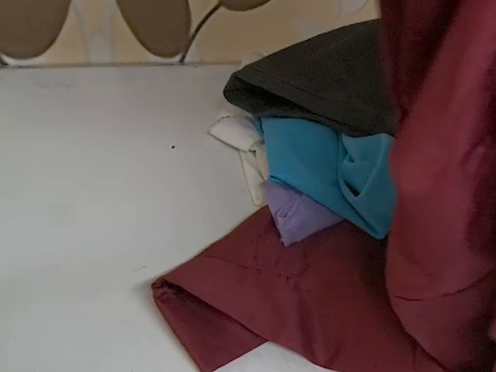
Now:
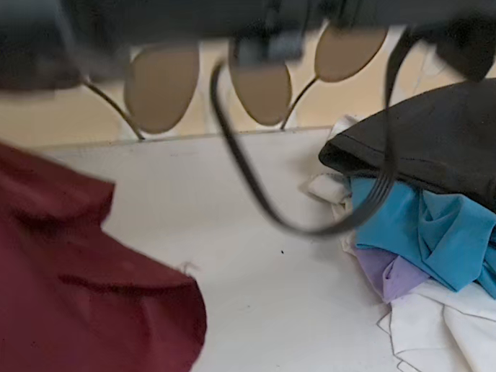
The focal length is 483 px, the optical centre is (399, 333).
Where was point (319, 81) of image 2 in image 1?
[223, 9]
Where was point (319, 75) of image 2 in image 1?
[222, 1]
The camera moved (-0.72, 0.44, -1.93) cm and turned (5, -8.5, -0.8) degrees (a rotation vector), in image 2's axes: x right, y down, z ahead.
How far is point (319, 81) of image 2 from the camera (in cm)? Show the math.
Same point in image 1: (223, 9)
Lens distortion: small, but non-square pixels can throw off triangulation
Depth ≈ 59.5 cm
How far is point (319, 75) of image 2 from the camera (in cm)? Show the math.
Same point in image 1: (222, 1)
Lens distortion: small, but non-square pixels can throw off triangulation
Depth ≈ 58.8 cm
